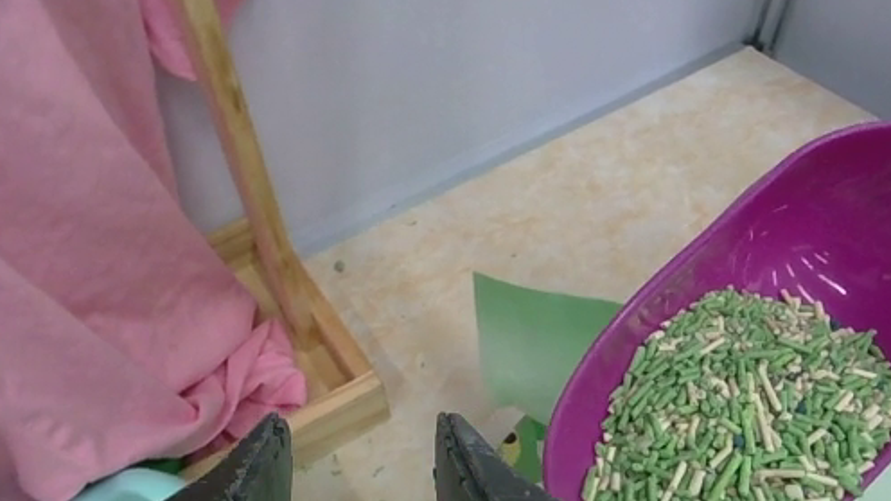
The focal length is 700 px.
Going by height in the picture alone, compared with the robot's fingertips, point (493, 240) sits higher.
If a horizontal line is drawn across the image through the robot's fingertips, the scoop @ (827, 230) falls above it.
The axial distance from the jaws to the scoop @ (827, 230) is 4.0cm.
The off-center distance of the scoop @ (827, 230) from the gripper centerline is 10.5cm to the right.
